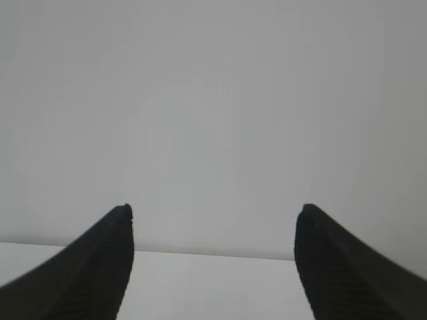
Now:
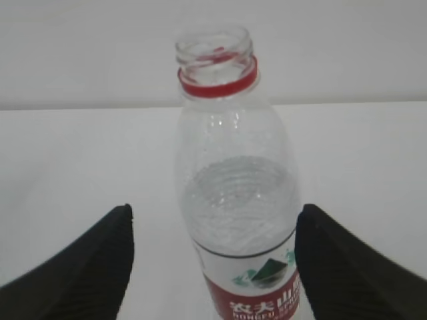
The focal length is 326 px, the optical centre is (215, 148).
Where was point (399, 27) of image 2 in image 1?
[269, 212]
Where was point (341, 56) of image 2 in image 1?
[231, 225]
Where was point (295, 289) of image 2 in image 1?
out of view
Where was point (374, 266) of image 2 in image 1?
on the gripper
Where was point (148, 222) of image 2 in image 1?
out of view
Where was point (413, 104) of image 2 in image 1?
[281, 265]
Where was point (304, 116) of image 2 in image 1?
[202, 271]
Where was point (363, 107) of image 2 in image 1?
[247, 265]
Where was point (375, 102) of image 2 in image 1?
[255, 260]
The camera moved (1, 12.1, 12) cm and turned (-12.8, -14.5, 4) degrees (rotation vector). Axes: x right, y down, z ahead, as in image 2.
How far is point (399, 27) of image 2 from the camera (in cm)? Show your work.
In image 1: (269, 212)
Lens distortion: small
With the camera's turn undone = (269, 212) rotated by (12.8, 14.5, -4) degrees = (360, 133)
Shift in y = 133 − 27 = 106 px
Pixels from centre = 133 − 148 = -15 px
Depth = (focal length × move down − pixels from centre × move ahead) / shift = (326 × 12.1 − (-15) × 12) / 106 = (3944.6 − (-180)) / 106 = 4124.6 / 106 = 38.9 cm
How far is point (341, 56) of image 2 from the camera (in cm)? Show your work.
In image 1: (231, 225)
Lens distortion: small
With the camera's turn undone = (231, 225) rotated by (12.8, 14.5, -4) degrees = (318, 148)
Shift in y = 148 − 56 = 92 px
Pixels from centre = 148 − 148 = 0 px
Depth = (focal length × move down − pixels from centre × move ahead) / shift = (326 × 12.1 − 0 × 12) / 92 = (3944.6 − 0) / 92 = 3944.6 / 92 = 42.9 cm
